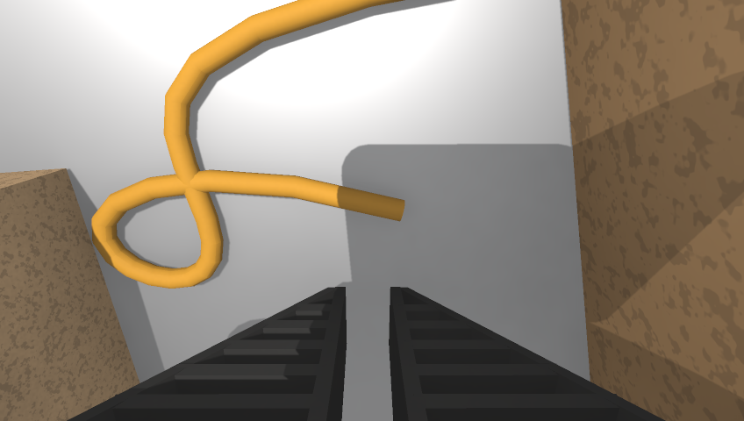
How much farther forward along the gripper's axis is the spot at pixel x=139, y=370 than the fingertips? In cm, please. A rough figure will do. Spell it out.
One centimetre
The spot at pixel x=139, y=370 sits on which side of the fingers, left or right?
Left
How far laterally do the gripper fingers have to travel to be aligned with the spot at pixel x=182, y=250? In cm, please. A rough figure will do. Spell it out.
Left: five centimetres
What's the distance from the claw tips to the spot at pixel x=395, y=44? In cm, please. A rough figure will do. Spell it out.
Six centimetres
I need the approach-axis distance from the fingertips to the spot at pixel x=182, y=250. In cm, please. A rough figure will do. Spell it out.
One centimetre
